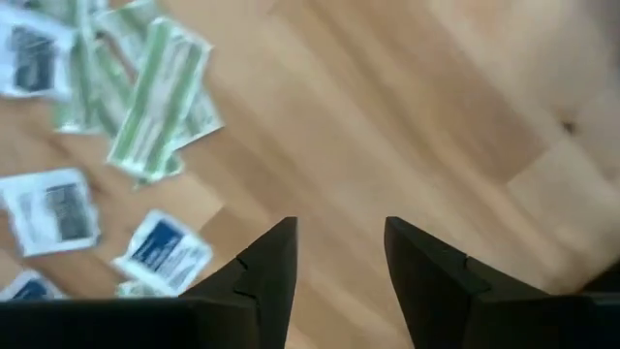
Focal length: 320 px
<question>After the wrist spins the camera 360 degrees about its viewing axis, where does the small white packet at pixel column 165, row 260 appear, left or right?</question>
<answer>left</answer>
<question>Would the green-white strip packet at pixel column 169, row 83 survive a crop that discards the left half of the image?</question>
<answer>no</answer>
